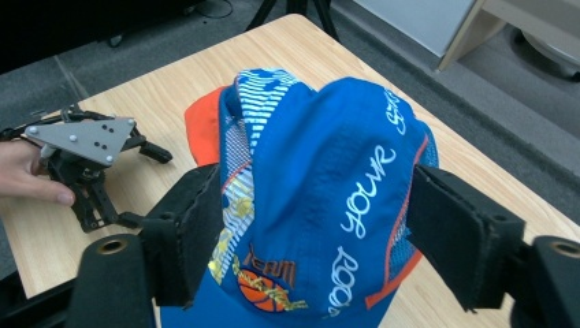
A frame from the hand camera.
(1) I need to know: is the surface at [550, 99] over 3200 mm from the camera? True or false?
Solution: False.
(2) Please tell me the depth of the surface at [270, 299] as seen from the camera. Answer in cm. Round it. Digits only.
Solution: 15
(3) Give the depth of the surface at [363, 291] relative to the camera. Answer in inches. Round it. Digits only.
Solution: 6
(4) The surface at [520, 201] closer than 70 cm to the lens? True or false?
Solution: True.
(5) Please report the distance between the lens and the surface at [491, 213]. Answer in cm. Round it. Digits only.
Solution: 7
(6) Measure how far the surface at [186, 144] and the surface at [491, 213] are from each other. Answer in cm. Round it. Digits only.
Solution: 43
